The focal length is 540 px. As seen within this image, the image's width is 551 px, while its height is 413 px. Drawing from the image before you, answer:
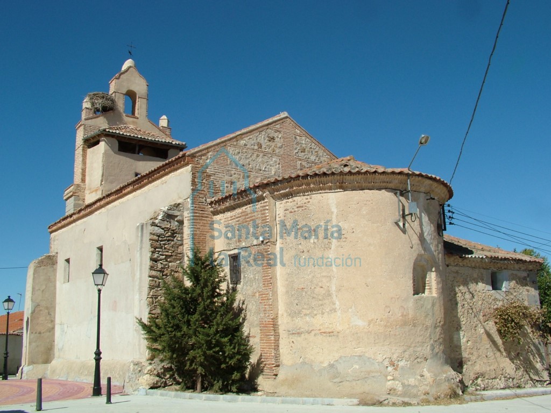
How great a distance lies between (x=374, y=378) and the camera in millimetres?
12172

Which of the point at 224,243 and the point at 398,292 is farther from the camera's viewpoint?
the point at 224,243

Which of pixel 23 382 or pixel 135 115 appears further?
pixel 135 115

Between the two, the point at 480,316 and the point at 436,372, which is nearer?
the point at 436,372

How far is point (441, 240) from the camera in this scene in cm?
1464

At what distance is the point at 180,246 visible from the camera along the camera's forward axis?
1630 centimetres

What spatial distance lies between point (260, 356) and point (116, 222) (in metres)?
8.12

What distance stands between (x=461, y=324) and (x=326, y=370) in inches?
182

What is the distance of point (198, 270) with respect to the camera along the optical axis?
47.5 ft

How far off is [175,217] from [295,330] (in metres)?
5.31

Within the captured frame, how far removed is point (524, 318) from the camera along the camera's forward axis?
16016mm

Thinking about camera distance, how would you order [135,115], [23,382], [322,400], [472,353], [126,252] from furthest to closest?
[135,115] > [23,382] > [126,252] > [472,353] > [322,400]

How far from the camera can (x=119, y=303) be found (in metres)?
17.7

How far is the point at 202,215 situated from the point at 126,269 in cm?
361

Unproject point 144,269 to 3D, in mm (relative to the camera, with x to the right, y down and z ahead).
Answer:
(-3852, 1843, 15969)

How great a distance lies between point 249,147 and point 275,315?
254 inches

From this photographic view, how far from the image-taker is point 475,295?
15.6 meters

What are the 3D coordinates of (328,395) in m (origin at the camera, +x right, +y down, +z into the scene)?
(1.20, 4.28, 12.30)

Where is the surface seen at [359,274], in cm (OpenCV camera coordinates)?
(199, 161, 1285)

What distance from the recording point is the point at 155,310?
1566 centimetres

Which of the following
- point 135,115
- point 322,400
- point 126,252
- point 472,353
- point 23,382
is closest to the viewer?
point 322,400

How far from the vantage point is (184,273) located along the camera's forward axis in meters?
14.5

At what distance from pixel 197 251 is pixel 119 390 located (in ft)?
15.1
